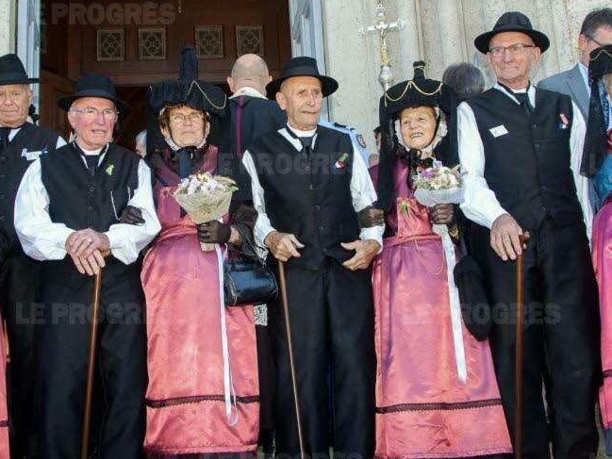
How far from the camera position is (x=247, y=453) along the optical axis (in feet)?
13.5

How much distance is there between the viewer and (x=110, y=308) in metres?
4.21

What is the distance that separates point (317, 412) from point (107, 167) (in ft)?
4.80

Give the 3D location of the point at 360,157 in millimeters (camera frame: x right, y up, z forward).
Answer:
(263, 344, 4710)

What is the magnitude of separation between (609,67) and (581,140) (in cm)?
35

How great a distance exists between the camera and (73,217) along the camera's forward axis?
4.35 m

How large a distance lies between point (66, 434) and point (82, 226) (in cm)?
91

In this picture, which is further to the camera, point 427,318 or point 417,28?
point 417,28

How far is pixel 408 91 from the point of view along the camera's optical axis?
4.54 m

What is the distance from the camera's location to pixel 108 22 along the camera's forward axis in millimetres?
10536

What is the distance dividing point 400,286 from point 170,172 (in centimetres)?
119

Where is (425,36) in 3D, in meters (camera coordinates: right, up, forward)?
(0.81, 1.30, 6.62)

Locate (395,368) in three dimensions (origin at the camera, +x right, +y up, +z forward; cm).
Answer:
(39, -61, 428)

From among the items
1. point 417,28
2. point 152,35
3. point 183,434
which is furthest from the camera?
point 152,35

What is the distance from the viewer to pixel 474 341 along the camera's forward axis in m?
4.28

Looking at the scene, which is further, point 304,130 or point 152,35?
point 152,35

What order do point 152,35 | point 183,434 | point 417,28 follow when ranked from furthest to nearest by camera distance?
point 152,35
point 417,28
point 183,434

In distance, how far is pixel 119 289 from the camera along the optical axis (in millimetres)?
4259

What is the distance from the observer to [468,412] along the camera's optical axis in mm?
4159

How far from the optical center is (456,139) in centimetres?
452

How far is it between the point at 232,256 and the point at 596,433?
176 cm

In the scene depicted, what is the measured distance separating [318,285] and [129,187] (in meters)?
0.97

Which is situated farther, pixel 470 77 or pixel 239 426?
pixel 470 77
